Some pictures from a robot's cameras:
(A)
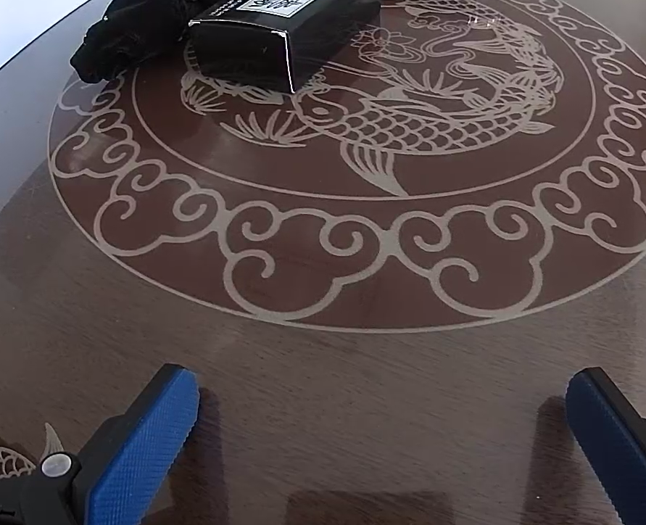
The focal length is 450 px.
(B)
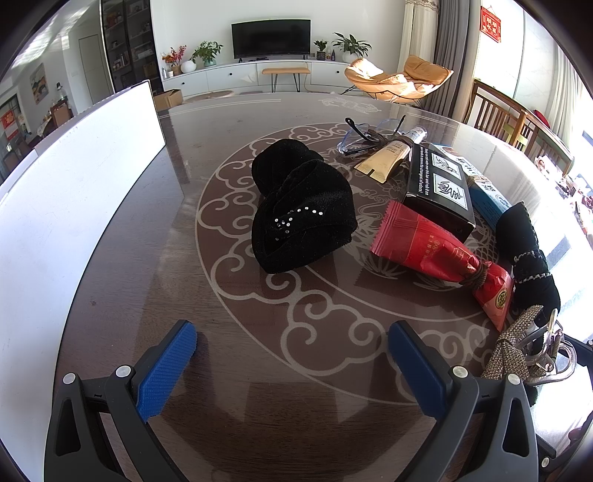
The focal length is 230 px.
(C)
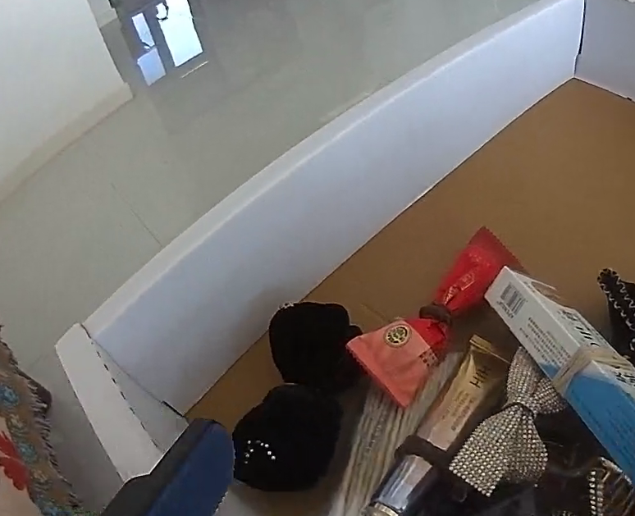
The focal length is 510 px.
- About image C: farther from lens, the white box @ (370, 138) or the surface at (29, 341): The surface at (29, 341).
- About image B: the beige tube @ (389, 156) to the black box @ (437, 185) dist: 7.8 cm.
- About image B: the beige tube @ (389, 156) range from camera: 20.2 cm.
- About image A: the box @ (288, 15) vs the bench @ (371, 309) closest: The bench.
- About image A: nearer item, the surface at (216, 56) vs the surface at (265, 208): The surface at (265, 208).
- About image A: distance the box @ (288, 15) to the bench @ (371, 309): 13.3 cm.
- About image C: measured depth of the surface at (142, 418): 19.2 cm.
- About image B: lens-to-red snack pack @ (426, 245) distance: 11.8 cm.
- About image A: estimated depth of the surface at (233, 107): 19.1 cm.
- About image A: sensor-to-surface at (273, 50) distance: 17.7 cm.
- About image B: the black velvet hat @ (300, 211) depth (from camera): 11.5 cm.
